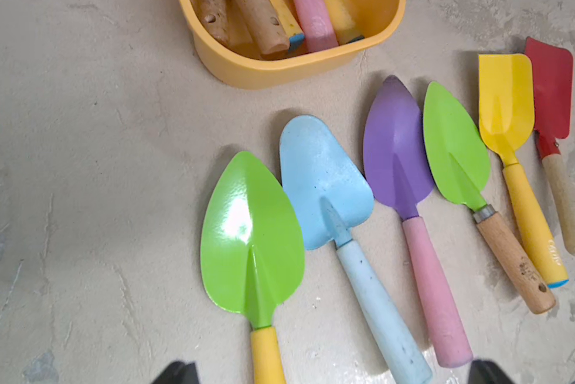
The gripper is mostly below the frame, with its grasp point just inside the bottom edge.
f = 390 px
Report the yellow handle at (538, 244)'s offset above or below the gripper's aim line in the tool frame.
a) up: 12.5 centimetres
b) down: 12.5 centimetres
b
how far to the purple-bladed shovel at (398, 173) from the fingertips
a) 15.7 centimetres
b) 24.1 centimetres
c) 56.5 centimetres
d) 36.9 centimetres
b
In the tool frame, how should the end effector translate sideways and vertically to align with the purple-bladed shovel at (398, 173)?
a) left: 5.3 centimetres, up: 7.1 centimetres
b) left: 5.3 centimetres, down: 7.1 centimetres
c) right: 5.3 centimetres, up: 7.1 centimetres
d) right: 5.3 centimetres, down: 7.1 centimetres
d
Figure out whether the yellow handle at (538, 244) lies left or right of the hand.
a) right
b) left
a
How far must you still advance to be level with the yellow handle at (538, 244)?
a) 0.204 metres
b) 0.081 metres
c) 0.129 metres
a
